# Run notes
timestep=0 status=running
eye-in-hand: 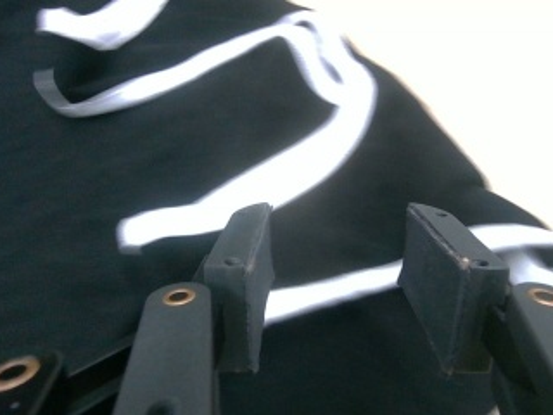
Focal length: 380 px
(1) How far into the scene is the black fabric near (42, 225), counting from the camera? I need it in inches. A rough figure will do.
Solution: 6 in
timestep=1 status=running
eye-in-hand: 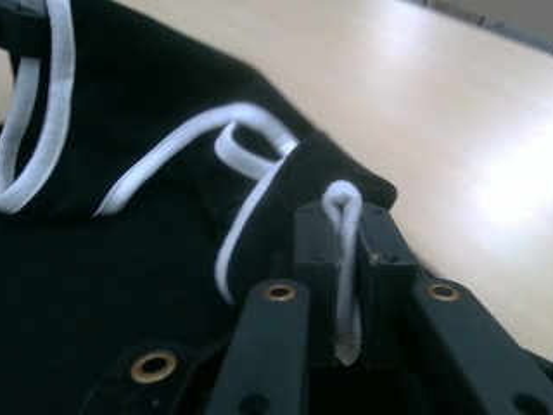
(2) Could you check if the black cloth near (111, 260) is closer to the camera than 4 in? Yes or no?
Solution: no
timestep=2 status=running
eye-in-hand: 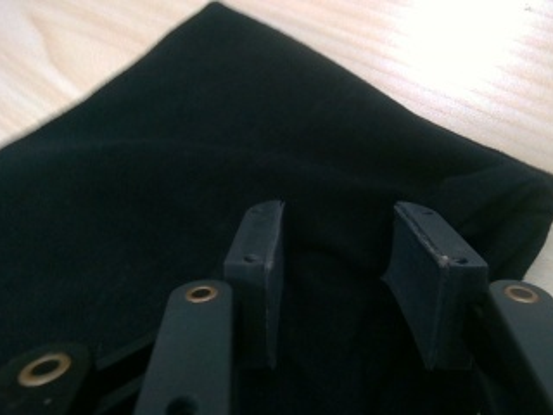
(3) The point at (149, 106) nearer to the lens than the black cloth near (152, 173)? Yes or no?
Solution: no
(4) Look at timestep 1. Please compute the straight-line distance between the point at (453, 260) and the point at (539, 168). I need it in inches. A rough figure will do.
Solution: 5 in
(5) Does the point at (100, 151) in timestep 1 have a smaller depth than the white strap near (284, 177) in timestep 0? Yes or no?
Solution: no
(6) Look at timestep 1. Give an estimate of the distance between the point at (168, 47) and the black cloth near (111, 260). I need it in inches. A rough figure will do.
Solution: 4 in
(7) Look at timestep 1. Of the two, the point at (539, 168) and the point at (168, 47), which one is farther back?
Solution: the point at (539, 168)
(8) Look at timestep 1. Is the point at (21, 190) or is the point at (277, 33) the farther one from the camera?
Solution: the point at (277, 33)
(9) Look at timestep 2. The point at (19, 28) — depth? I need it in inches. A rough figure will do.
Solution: 8 in
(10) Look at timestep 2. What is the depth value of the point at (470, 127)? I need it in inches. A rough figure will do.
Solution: 6 in
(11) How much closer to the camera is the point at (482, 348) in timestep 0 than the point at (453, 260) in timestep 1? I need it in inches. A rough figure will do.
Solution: 5 in
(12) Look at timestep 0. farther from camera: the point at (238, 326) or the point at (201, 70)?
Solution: the point at (201, 70)
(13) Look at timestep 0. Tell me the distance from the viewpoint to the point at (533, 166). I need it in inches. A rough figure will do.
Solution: 7 in
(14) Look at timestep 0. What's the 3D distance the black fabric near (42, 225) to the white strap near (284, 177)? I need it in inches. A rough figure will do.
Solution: 4 in
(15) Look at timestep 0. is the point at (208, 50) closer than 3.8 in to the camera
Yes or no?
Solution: no
